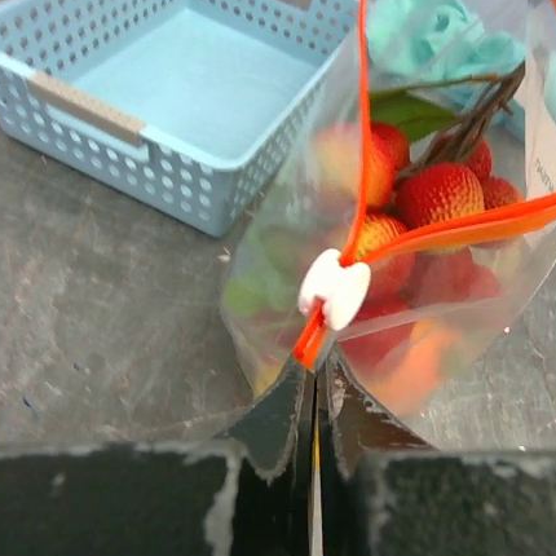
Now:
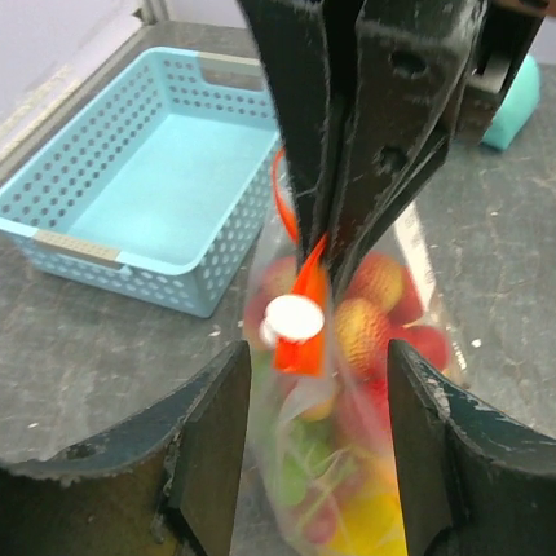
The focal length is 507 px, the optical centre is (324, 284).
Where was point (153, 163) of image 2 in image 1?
[162, 54]
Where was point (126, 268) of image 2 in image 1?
[145, 148]
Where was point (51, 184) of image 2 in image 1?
[45, 31]
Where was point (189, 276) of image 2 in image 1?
[229, 175]
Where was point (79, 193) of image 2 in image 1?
[72, 57]
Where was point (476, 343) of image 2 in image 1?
[506, 329]
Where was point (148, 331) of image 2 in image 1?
[142, 237]
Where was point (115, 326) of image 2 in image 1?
[101, 222]
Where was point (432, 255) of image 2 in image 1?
hidden
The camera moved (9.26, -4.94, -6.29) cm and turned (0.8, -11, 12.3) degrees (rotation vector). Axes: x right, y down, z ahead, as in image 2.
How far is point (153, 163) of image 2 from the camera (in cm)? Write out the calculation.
In image 1: (162, 54)
Lens distortion: small
Corrected for the turn = (162, 54) rotated by (-0.8, 11, -12.3) degrees = (223, 101)
Disparity in x = 223 - 153 = 70 px
Pixels from centre = 223 - 324 = -101 px
Depth = (focal length * move right - pixels from centre * move ahead) / disparity = (507 * 9.26 - (-101) * (-6.29)) / 70 = (4694.82 - 635.29) / 70 = 4059.53 / 70 = 58.0 cm
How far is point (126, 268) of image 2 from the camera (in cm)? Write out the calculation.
In image 1: (145, 148)
Lens distortion: small
Corrected for the turn = (145, 148) rotated by (-0.8, 11, -12.3) degrees = (226, 191)
Disparity in x = 226 - 126 = 100 px
Pixels from centre = 226 - 324 = -98 px
Depth = (focal length * move right - pixels from centre * move ahead) / disparity = (507 * 9.26 - (-98) * (-6.29)) / 100 = (4694.82 - 616.42) / 100 = 4078.4 / 100 = 40.8 cm
